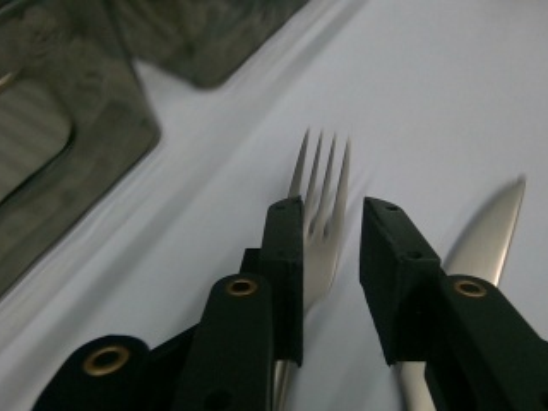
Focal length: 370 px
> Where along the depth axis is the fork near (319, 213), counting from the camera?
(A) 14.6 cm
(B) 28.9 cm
A
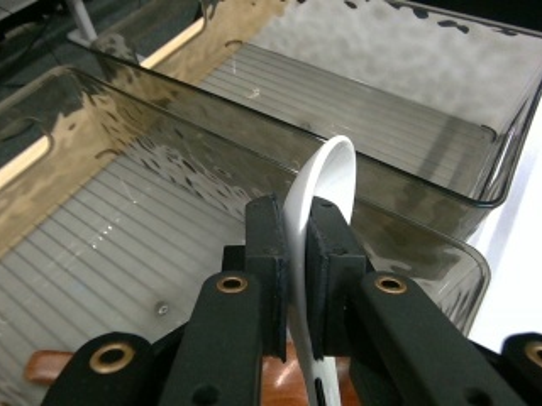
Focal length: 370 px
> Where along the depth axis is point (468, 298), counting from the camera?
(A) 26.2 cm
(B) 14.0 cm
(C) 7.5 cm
B
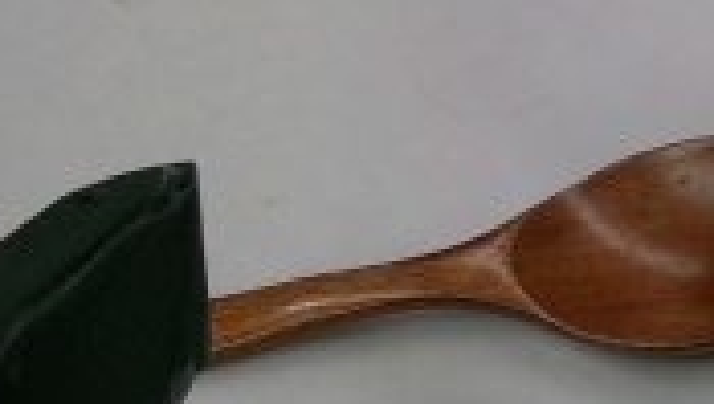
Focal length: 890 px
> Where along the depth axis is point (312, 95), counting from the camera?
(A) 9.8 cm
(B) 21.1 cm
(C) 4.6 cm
B
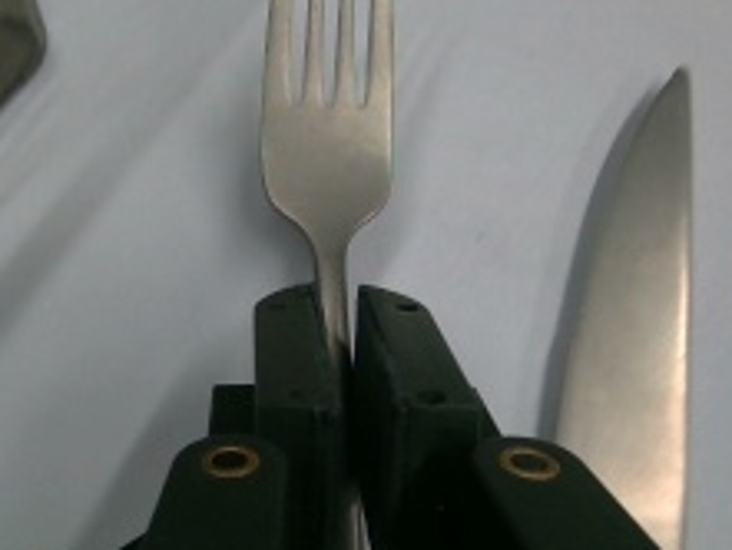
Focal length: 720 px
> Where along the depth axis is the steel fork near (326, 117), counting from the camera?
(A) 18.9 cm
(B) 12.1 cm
B
